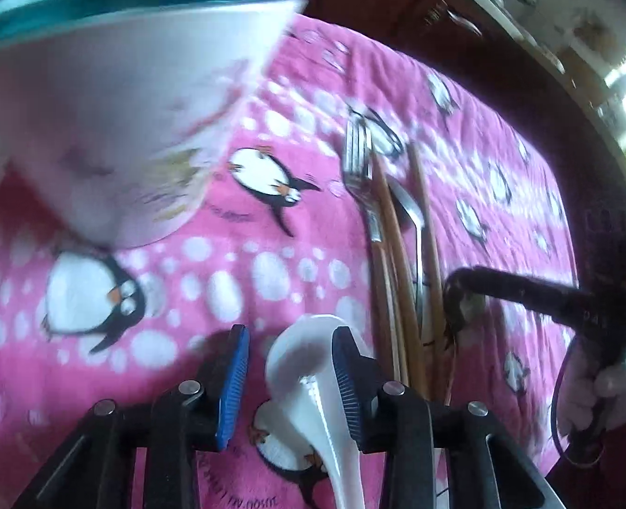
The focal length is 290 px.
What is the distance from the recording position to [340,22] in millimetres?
646

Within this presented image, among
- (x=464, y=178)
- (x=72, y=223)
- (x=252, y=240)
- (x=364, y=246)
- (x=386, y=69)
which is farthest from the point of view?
(x=464, y=178)

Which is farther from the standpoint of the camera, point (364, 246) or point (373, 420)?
point (364, 246)

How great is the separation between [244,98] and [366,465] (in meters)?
0.164

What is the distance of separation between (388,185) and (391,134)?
68 millimetres

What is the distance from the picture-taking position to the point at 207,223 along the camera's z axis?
0.445 feet

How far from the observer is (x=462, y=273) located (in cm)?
18.3

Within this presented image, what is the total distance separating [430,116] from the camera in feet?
0.809

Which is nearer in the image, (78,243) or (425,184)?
(78,243)

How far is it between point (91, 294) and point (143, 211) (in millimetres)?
47

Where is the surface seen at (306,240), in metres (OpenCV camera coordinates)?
(-0.004, -0.008, 0.152)

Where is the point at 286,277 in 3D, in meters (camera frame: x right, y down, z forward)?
(-0.013, 0.011, 0.138)

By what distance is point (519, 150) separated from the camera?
0.317 m

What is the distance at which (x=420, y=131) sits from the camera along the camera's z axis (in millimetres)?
245

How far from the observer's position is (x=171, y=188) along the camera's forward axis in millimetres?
90

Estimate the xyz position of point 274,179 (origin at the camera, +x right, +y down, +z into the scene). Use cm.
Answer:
(-2.2, -4.3, 16.1)

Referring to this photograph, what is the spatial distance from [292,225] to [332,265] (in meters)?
0.030

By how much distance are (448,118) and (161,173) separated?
28.7cm

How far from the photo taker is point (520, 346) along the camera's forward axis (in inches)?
7.78

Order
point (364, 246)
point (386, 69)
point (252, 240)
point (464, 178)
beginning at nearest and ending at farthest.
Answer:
point (252, 240), point (364, 246), point (386, 69), point (464, 178)

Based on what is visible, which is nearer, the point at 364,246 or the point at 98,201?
the point at 98,201

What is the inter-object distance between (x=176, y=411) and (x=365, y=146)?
208mm

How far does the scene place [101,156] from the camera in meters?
0.056
